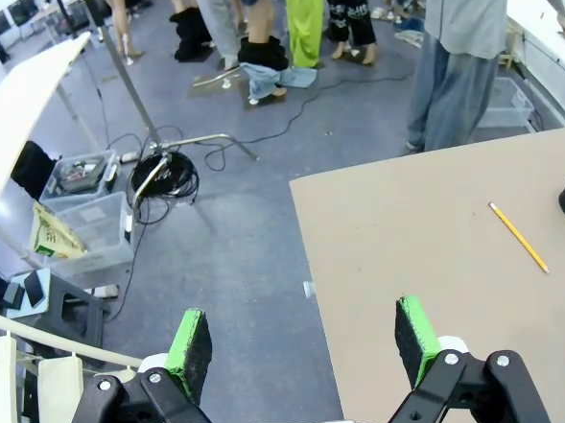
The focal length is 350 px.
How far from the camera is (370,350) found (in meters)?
0.469

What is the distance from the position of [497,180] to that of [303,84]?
1.879 m

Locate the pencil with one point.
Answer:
[519, 237]

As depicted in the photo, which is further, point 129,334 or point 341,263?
point 129,334

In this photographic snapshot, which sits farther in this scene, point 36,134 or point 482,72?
point 36,134

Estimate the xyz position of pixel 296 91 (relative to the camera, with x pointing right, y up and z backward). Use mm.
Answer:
(97, 821, -2287)

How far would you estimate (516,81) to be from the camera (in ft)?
6.676

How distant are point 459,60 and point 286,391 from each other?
1.439 m

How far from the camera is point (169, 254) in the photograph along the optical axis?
167.8 centimetres

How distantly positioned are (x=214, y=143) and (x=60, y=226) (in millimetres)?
1042

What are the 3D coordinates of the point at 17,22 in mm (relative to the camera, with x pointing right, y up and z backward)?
(-4351, 3116, -3868)

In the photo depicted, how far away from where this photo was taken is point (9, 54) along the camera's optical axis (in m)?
4.507

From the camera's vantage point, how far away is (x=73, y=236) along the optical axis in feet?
5.449

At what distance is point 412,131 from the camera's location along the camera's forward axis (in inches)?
67.77

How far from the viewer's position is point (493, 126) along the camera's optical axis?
1.888m

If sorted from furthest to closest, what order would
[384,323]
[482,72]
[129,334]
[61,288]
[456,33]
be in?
[129,334] > [61,288] > [482,72] > [456,33] > [384,323]

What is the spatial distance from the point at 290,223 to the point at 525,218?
1207 mm

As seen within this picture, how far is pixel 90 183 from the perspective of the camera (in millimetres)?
1860
